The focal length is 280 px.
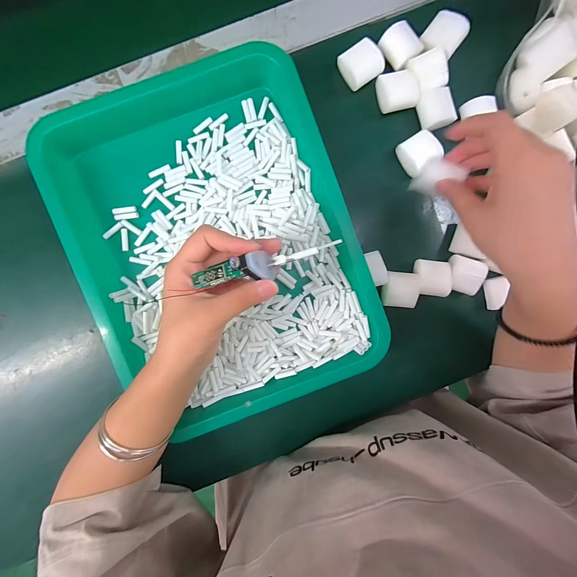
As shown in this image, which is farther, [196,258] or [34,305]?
[34,305]

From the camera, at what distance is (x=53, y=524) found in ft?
0.717

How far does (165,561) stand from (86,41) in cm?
78.8

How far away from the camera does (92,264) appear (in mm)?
265

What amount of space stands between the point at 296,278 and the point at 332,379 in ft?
0.358

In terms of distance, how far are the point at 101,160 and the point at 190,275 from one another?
7.56 inches

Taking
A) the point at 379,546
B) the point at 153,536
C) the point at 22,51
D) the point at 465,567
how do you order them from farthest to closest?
the point at 22,51
the point at 153,536
the point at 379,546
the point at 465,567

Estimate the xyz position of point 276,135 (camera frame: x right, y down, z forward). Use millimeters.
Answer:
(-12, -156, 283)

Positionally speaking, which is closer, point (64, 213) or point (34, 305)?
point (64, 213)

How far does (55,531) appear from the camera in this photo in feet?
0.713

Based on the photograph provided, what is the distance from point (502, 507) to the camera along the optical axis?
0.170 metres

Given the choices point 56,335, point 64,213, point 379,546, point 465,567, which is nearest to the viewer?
point 465,567

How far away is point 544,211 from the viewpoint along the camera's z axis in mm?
185

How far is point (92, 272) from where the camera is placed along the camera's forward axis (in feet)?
0.861

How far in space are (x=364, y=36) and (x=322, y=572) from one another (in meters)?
0.449

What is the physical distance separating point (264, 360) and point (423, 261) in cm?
19.6

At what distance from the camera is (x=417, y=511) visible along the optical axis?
0.187m

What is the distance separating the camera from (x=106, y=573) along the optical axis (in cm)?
20.6

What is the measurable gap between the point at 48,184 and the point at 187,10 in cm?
51.3

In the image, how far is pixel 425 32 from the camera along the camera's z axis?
0.283 meters

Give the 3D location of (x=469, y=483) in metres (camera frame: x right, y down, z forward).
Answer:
(0.123, 0.132, 0.188)

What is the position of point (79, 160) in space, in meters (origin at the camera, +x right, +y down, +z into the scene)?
(-0.206, -0.126, 0.273)

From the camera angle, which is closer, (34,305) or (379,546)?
(379,546)
